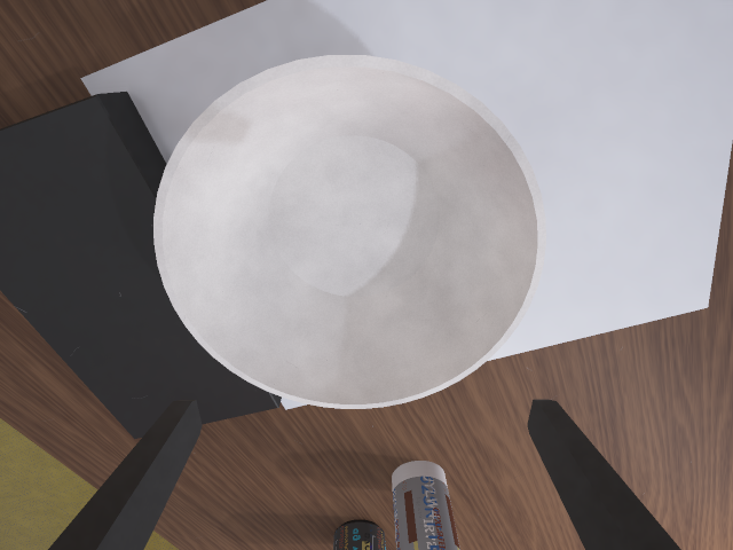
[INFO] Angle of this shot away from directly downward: 29 deg
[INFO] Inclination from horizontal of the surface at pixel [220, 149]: 67 deg
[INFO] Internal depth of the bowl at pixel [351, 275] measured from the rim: 61 millimetres
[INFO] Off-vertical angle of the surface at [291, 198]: 90 deg
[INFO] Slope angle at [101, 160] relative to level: 0 deg
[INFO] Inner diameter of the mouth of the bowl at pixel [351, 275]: 159 millimetres
